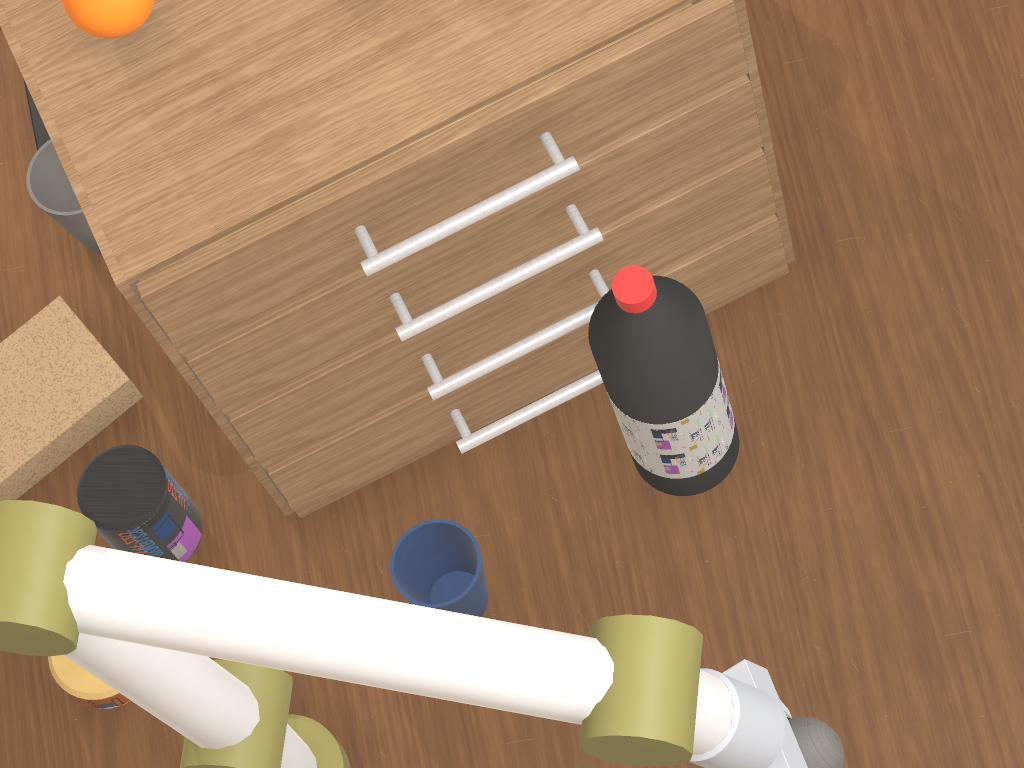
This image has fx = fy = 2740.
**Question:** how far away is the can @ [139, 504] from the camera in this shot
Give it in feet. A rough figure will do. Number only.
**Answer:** 7

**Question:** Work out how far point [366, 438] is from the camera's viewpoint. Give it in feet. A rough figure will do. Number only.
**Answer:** 7

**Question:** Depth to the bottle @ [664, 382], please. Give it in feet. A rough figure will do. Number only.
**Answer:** 7

